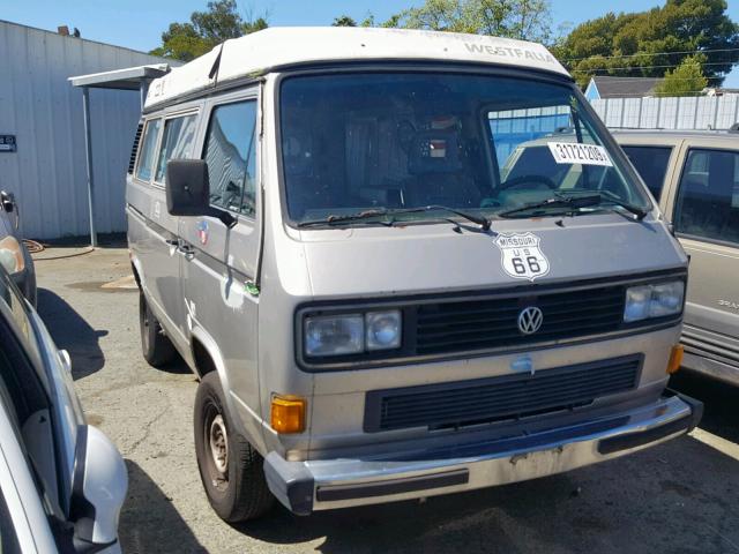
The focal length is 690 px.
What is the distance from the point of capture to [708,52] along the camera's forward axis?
2584 inches

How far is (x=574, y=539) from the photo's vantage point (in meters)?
3.56

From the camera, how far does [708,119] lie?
18359mm

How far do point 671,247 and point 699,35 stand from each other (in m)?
71.7

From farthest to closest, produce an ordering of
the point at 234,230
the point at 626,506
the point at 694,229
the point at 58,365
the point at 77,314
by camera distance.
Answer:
1. the point at 77,314
2. the point at 694,229
3. the point at 626,506
4. the point at 234,230
5. the point at 58,365

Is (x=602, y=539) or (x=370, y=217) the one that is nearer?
(x=370, y=217)

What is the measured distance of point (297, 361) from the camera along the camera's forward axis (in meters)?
2.70

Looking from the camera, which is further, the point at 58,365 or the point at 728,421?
the point at 728,421

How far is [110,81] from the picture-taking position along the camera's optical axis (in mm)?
11500

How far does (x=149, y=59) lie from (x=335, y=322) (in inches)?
523

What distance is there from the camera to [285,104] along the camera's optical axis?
3.15m

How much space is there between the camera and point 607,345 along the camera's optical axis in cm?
321

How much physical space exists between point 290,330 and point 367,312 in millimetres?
310

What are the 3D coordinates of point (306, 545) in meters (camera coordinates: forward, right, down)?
(3.47, -0.31, 1.34)

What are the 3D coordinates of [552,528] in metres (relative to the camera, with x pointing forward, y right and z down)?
(3.66, 0.97, 1.33)

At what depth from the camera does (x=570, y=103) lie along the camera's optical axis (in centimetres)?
385

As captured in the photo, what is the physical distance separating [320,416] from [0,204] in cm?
551

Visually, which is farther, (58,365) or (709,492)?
(709,492)

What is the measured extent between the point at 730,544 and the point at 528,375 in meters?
1.57

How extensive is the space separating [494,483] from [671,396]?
4.21ft

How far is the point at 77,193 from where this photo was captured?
13211mm

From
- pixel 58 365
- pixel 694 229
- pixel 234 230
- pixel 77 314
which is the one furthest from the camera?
pixel 77 314

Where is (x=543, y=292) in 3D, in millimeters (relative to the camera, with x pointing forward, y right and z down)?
(2973, 745, 67)
